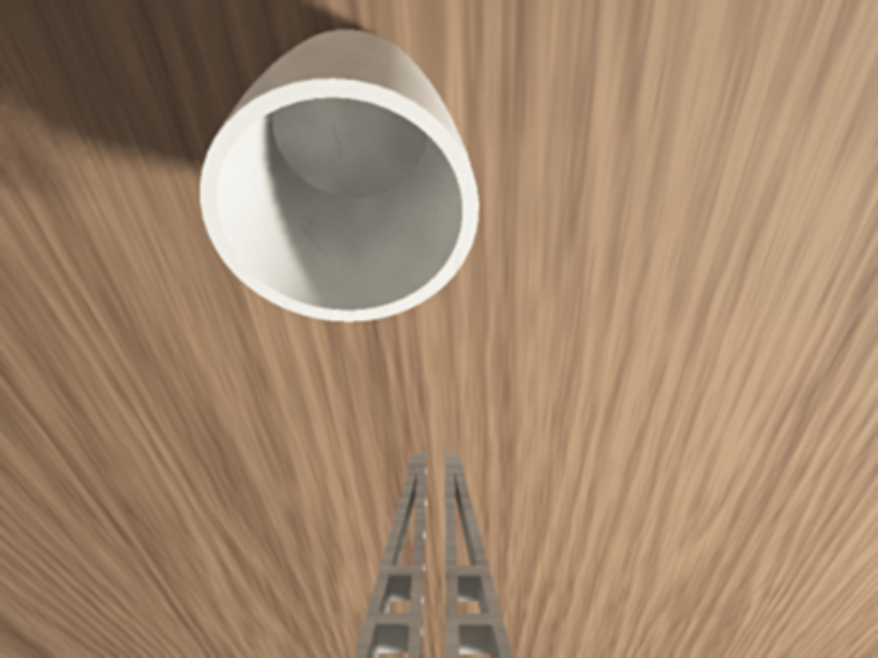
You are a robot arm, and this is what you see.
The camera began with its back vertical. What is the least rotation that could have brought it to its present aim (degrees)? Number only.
48
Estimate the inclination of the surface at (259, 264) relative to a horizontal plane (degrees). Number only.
88
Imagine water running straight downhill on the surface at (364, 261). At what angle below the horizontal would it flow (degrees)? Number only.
85
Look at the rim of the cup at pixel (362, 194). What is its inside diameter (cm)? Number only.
4
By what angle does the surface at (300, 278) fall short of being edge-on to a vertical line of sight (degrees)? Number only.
3
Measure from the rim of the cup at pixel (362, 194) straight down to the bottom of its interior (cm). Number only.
4
